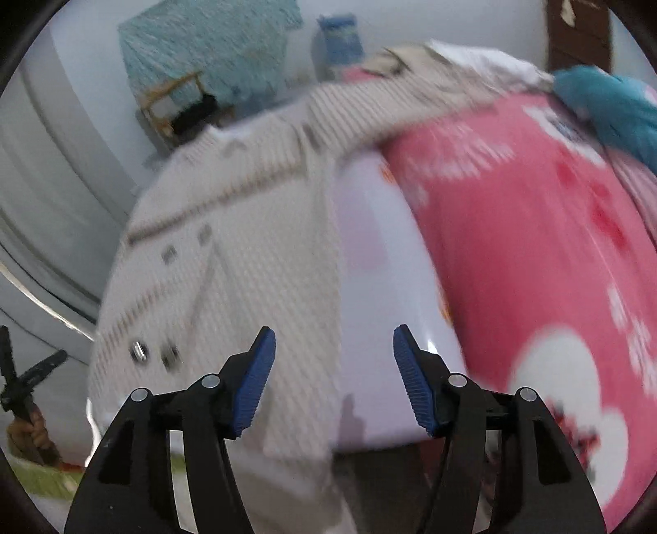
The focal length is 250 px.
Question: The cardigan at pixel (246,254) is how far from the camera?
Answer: Approximately 30.3 cm

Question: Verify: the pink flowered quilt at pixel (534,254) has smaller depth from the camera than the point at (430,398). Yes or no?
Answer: No

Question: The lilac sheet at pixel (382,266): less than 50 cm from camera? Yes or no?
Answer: Yes

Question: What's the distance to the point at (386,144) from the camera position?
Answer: Approximately 35.7 cm

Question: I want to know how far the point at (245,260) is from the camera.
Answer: Approximately 29.8 cm

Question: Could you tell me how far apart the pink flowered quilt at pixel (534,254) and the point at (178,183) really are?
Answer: Approximately 60.7 cm

